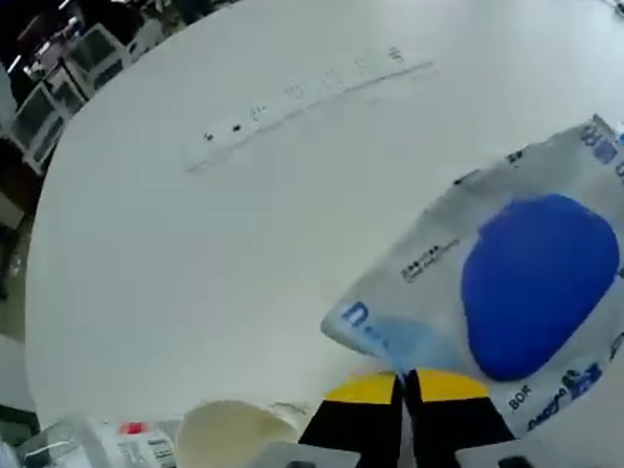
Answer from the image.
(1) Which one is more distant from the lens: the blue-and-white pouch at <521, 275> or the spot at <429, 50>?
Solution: spot at <429, 50>
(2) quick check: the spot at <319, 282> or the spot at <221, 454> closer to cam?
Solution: spot at <221, 454>
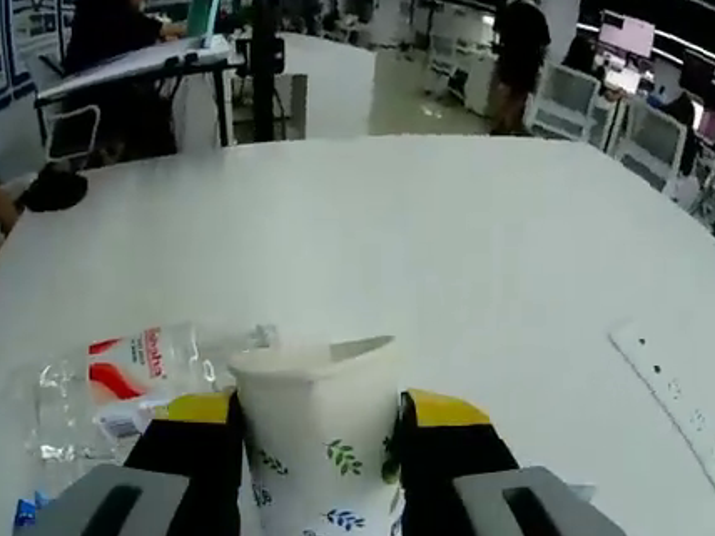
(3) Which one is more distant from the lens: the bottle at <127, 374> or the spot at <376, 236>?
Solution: spot at <376, 236>
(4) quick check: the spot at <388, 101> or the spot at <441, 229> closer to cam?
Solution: spot at <441, 229>
